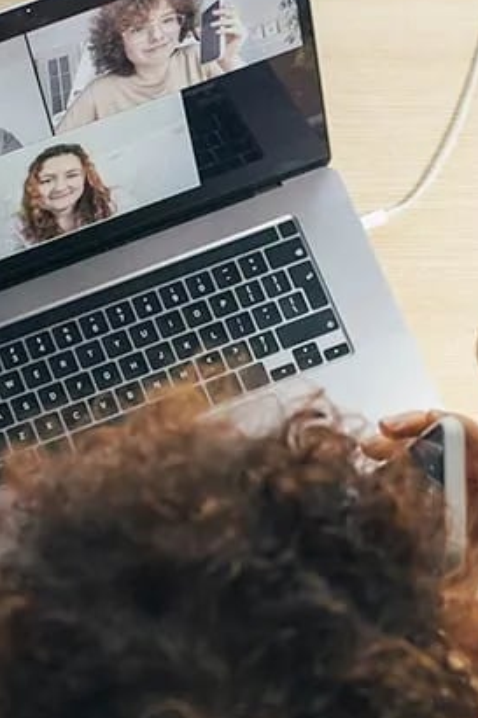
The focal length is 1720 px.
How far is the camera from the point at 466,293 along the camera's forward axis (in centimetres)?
115

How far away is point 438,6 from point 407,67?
0.18 feet

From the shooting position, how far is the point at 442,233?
1.17 m

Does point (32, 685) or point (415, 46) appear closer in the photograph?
point (32, 685)

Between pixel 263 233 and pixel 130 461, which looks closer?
pixel 130 461

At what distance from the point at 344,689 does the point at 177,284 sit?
459 mm

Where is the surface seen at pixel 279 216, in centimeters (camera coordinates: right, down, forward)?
(3, -10, 115)

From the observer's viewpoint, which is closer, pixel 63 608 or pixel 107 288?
pixel 63 608

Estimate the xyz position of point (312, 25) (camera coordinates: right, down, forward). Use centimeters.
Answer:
(5, -21, 109)

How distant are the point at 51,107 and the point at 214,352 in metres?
0.19

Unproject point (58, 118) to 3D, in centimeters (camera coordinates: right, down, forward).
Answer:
(-11, -15, 105)

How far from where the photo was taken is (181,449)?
0.79 meters

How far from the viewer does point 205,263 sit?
1139 mm

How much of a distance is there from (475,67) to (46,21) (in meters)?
0.35

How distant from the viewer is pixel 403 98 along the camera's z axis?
1.21 m

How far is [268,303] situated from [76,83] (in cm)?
20

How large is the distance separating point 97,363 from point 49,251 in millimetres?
80

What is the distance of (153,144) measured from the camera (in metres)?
1.10

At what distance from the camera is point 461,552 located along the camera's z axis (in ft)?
2.91

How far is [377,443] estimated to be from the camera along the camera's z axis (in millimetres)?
946

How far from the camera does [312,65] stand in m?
1.10
